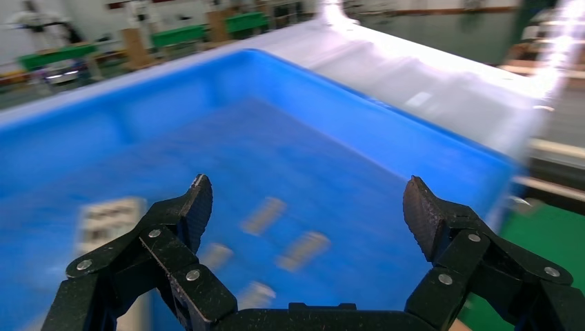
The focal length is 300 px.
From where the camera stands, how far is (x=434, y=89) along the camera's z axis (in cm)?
54.6

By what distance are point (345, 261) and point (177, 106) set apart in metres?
0.279

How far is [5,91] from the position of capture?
270.3cm

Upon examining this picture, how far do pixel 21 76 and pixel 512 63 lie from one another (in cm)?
383.2

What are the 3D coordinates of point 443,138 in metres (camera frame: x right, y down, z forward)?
(0.150, -0.030, 0.298)

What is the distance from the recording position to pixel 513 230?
23.79 inches

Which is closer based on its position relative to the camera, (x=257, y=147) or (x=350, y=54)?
(x=257, y=147)

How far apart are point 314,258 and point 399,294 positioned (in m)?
0.070

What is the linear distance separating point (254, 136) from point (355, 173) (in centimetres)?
13.6

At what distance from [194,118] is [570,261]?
0.688 meters

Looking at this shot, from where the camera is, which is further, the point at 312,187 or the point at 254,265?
the point at 312,187

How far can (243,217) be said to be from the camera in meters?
0.284

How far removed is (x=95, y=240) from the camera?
24.1 cm

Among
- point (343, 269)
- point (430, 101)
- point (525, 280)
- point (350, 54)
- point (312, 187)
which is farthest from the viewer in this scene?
point (350, 54)

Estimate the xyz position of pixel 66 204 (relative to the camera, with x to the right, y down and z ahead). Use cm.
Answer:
(-22.7, 3.5, 29.8)

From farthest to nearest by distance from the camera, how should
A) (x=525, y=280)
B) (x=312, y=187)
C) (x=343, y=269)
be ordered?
(x=312, y=187) > (x=343, y=269) > (x=525, y=280)

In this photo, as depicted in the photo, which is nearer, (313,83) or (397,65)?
(313,83)

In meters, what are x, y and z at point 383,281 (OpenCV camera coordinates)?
(0.072, 0.088, 0.236)

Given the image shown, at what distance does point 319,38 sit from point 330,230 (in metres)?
0.607

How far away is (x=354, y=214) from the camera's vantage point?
0.949 feet

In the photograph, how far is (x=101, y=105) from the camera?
1.054 feet

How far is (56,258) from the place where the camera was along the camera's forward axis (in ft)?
0.827

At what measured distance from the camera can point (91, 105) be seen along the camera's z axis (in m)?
0.316
